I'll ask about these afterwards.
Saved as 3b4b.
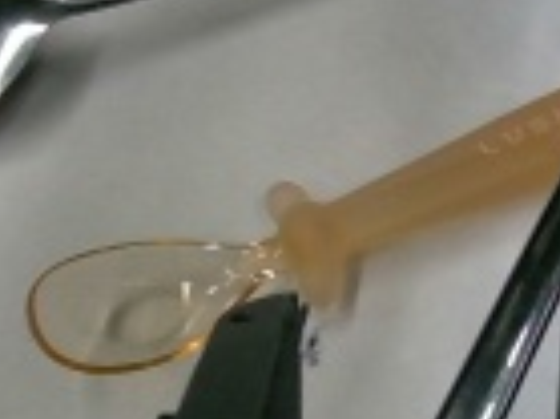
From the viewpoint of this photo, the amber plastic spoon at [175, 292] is 18.1cm away.
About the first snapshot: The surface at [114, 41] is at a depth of 21.9cm.
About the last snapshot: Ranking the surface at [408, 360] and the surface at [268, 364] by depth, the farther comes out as the surface at [408, 360].
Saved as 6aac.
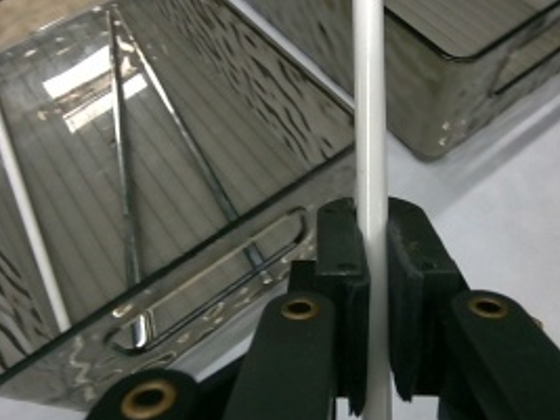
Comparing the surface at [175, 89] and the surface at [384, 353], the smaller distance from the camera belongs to the surface at [384, 353].
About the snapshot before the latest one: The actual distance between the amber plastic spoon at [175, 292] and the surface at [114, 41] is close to 7.0cm.
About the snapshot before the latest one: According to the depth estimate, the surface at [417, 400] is 16.3cm from the camera.
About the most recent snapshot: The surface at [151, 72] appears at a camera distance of 29.9cm.
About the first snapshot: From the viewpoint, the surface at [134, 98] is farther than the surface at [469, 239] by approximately 3.3cm.
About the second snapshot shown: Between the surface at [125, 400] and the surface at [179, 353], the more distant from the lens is the surface at [179, 353].
